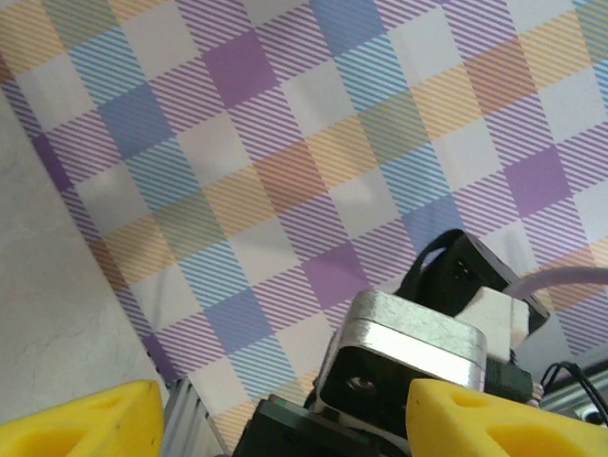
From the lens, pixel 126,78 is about 63.4 cm away.
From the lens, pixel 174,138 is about 65.1 cm away.
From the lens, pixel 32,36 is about 61.3 cm away.
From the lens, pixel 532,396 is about 12.7 cm away.
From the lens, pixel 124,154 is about 64.7 cm away.
